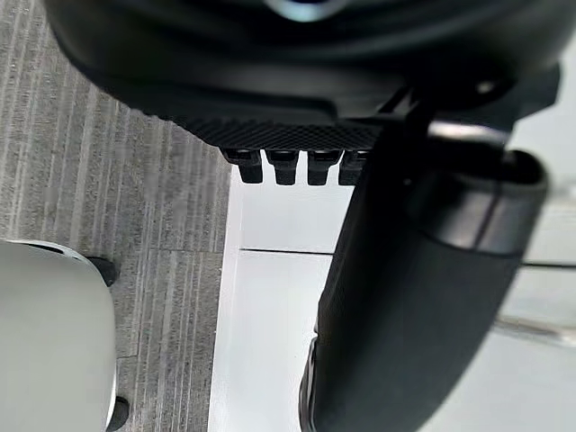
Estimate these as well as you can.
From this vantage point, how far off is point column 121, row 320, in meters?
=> about 0.513 meters
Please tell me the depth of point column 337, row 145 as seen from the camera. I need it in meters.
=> about 0.081 meters
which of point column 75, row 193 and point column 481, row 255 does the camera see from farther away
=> point column 75, row 193
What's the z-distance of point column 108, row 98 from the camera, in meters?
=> about 0.512 meters
